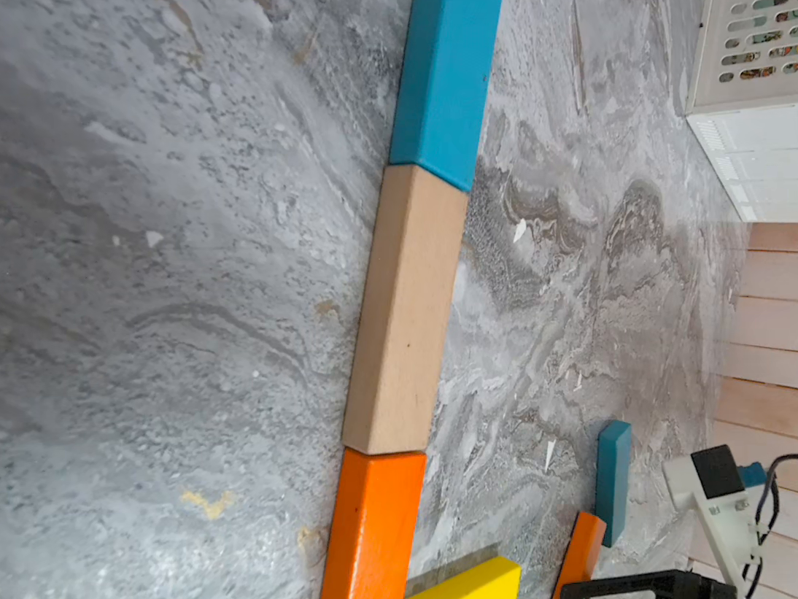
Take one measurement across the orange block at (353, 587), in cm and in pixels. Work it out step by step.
Real span ≈ 3.0 cm
Endpoints: (323, 582), (403, 595)
Apparent span = sqrt((403 - 323)^2 + (595 - 582)^2) = 81 px
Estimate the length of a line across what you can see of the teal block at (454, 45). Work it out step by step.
Real span ≈ 3.1 cm
Endpoints: (407, 38), (493, 51)
Apparent span = sqrt((493 - 407)^2 + (51 - 38)^2) = 87 px
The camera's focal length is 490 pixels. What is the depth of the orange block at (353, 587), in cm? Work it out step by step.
Depth = focal length * real span / apparent span = 490 * 3.0 / 81 = 18.1 cm
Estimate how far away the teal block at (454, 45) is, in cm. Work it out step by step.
Depth = focal length * real span / apparent span = 490 * 3.1 / 87 = 17.5 cm
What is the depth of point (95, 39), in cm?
10.1
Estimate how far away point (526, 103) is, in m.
0.22
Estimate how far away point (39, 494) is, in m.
0.10
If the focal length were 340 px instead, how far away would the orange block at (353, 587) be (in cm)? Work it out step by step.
Depth = focal length * real span / apparent span = 340 * 3.0 / 81 = 12.6 cm
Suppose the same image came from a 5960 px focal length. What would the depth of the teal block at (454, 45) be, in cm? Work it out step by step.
Depth = focal length * real span / apparent span = 5960 * 3.1 / 87 = 212.4 cm
